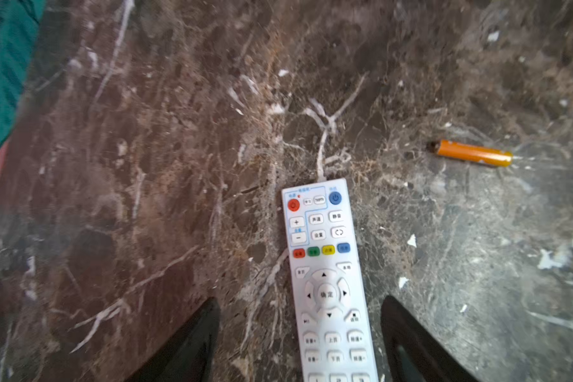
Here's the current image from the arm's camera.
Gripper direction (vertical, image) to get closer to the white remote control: down.
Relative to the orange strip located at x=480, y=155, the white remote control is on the left in the image.
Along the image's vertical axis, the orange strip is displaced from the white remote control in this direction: up.
